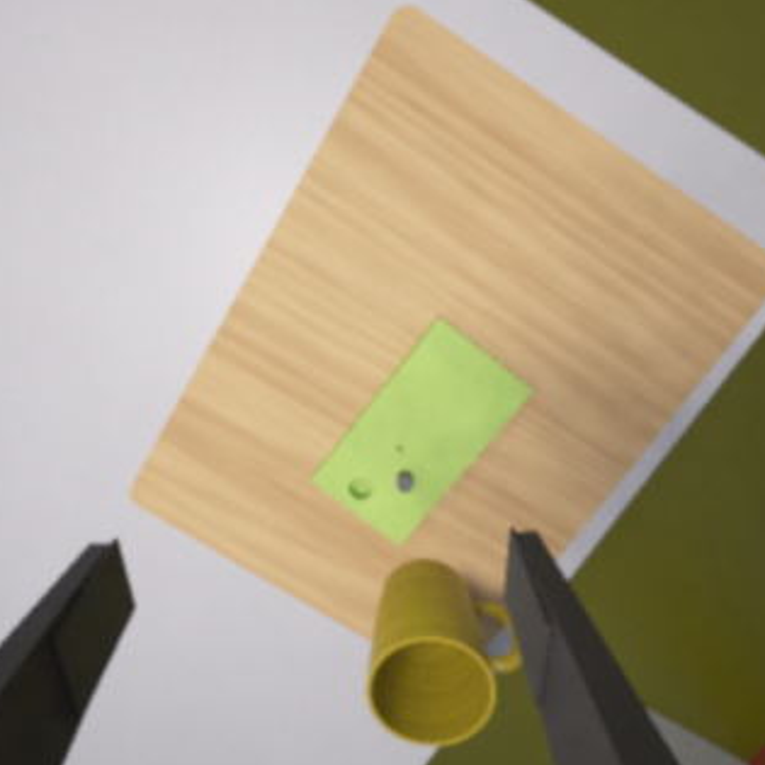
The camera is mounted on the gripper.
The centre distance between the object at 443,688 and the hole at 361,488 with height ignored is 110 millimetres.
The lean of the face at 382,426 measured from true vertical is 90 deg.
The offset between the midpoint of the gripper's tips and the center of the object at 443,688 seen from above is 212 millimetres.
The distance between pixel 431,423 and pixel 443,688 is 187 millimetres.
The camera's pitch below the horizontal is 78 deg.
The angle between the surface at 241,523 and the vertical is 90 deg.
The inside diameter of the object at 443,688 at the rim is 74 millimetres.
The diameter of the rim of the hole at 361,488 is 18 millimetres.
